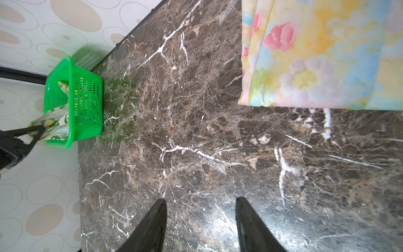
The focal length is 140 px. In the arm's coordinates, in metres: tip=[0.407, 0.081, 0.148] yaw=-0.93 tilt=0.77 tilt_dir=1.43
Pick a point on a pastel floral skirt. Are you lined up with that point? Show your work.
Pastel floral skirt: pixel (316, 55)
Going straight down, the gripper lands at: (254, 167)
Error right in the image ≈ 0.071 m
Error up in the image ≈ 0.124 m
Image right, in the arm's axes = (cos(yaw), sin(yaw)) = (cos(-0.93), sin(-0.93)) = (0.598, -0.802)
Image up, in the arm's axes = (-sin(yaw), cos(yaw)) = (0.802, 0.598)
Move = error right · image right + error up · image up = 0.071 · (0.598, -0.802) + 0.124 · (0.802, 0.598) = (0.142, 0.017) m
New position = tip + move = (0.407, 0.081) + (0.142, 0.017) = (0.549, 0.098) m
Distance to move = √(0.142² + 0.017²) = 0.143 m
Lined up (within 0.02 m)? 0.143 ≥ 0.02, so no
